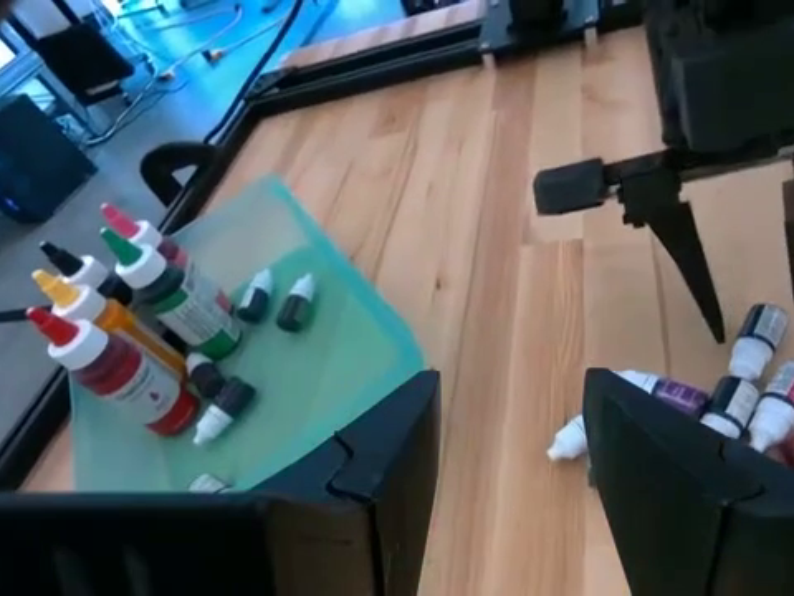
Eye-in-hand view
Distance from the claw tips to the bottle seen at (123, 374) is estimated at 30.6 cm.
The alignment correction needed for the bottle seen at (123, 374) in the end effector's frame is 22.0 cm left and 9.6 cm down.
